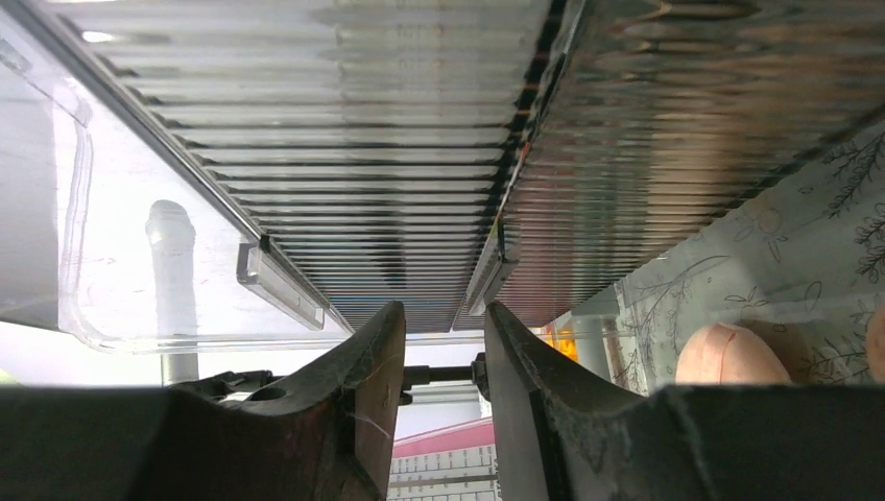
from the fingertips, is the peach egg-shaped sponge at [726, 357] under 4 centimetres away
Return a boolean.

False

